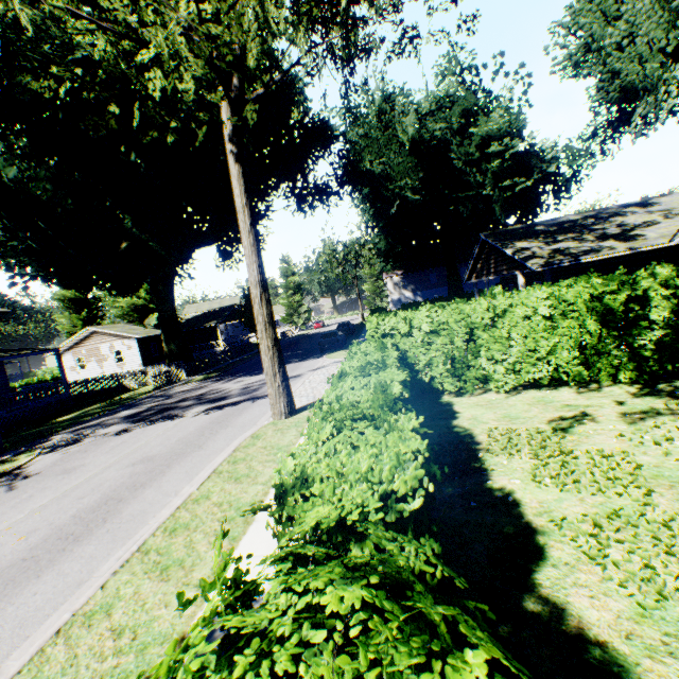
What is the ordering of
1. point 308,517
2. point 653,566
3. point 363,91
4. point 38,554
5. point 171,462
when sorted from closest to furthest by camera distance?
point 308,517 < point 653,566 < point 38,554 < point 171,462 < point 363,91

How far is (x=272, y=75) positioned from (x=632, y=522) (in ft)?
52.0

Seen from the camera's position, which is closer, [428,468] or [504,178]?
[428,468]

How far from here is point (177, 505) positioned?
715cm

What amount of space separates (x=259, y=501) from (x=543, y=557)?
482 centimetres

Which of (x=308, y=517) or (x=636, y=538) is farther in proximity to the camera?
(x=636, y=538)

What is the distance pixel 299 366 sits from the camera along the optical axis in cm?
2355

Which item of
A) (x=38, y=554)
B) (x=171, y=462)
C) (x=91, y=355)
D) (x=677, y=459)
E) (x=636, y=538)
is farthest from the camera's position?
(x=91, y=355)

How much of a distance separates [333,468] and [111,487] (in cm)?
916

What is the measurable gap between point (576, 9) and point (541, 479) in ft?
82.8

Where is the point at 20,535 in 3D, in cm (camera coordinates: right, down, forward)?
(-693, 426, 738)

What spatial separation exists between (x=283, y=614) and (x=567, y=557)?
151 inches

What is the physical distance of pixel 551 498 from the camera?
5312 millimetres

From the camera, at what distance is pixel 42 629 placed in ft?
15.3

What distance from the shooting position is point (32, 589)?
5535 millimetres

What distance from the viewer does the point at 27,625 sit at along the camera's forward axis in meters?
4.79

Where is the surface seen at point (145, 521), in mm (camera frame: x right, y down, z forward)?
(-3983, 3743, 6984)

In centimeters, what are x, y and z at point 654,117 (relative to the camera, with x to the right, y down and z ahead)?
(1552, -1097, 1675)

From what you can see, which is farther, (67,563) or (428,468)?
(67,563)

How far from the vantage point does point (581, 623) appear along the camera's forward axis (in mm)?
3395

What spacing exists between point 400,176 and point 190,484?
34919 millimetres

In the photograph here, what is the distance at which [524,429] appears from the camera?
7.80 meters

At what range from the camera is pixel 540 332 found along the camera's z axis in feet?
32.5
